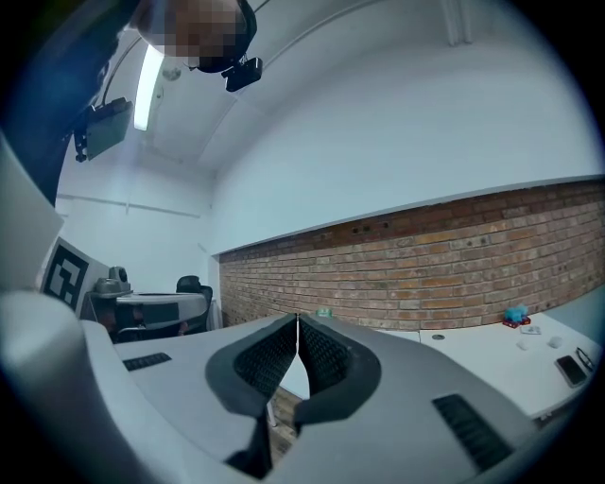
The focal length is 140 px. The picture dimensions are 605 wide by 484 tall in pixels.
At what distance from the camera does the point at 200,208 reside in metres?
2.32

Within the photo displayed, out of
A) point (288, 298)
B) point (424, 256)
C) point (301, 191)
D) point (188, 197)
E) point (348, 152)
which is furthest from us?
point (188, 197)

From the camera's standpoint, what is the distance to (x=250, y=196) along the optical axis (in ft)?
4.94

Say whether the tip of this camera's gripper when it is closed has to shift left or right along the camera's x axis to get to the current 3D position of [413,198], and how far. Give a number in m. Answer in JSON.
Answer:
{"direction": "right", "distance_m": 0.563}

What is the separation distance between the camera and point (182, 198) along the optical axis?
81.83 inches

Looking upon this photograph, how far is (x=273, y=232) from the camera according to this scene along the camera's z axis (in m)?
1.19

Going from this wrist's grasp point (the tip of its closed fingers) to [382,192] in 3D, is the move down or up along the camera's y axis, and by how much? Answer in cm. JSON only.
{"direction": "up", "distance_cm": 33.4}

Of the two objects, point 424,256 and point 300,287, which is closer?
point 424,256

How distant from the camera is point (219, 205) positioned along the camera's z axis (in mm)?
2171

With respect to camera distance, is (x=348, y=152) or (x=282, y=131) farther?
(x=282, y=131)

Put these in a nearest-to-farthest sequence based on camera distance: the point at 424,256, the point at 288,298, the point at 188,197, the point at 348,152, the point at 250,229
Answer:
the point at 424,256, the point at 348,152, the point at 288,298, the point at 250,229, the point at 188,197

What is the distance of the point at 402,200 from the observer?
0.59 metres

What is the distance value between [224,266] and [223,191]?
4.076 ft

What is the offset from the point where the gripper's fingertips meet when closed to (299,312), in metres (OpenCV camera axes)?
(0.016, 0.504, 1.022)

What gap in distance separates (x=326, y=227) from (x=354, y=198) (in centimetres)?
32.0

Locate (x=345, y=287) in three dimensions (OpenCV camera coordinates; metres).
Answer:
(0.313, 0.278, 0.898)

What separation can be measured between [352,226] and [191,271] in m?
2.52

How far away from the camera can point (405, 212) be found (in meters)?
0.69

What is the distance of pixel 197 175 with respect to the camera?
228.6 centimetres

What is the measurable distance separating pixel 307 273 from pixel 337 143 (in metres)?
0.99

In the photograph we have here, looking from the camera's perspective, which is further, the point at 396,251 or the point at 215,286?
the point at 215,286

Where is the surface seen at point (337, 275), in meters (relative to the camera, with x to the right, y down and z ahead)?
(0.272, 0.204, 0.944)

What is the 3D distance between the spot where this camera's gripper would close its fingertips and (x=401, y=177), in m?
0.83

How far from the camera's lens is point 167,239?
1.85 metres

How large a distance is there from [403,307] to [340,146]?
1.07m

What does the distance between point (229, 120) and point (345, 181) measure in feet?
6.62

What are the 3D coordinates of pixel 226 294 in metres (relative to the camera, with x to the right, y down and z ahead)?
(-1.156, 0.785, 2.099)
